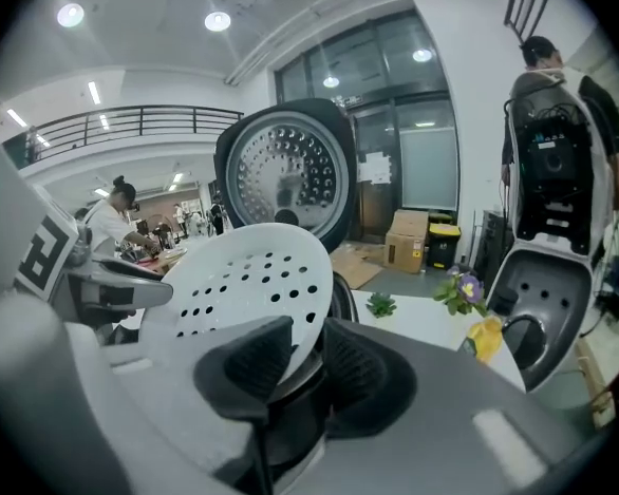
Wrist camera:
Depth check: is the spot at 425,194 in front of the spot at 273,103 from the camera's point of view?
yes
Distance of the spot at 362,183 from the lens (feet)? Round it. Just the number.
9
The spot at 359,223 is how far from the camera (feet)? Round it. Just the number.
10
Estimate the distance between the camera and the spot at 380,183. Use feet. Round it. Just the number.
8
